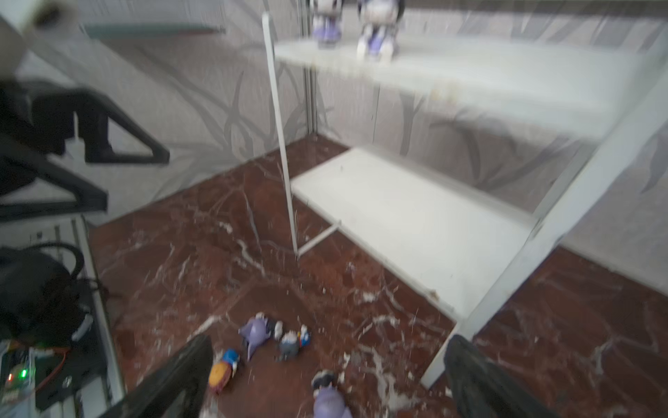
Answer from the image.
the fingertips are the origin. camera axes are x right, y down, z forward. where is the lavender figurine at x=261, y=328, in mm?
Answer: [-93, 111, 249]
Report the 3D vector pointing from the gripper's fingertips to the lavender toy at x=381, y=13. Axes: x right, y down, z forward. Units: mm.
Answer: [43, -188, 81]
